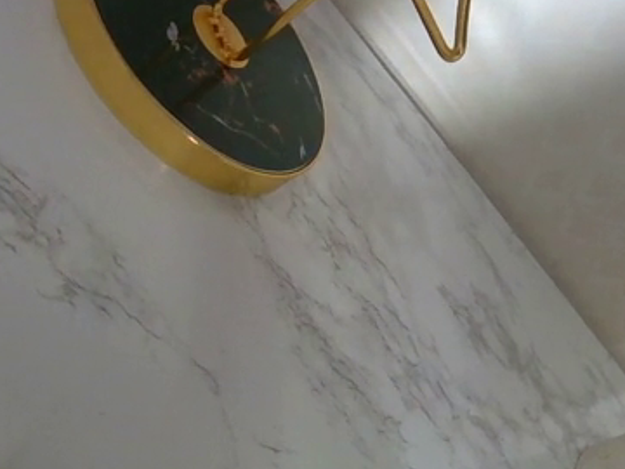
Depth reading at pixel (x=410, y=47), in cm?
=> 54.7 cm.
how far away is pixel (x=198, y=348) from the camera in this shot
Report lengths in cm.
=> 27.6 cm.
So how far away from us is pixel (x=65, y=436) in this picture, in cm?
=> 21.8 cm.
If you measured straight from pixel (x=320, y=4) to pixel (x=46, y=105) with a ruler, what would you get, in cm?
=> 28.2 cm.
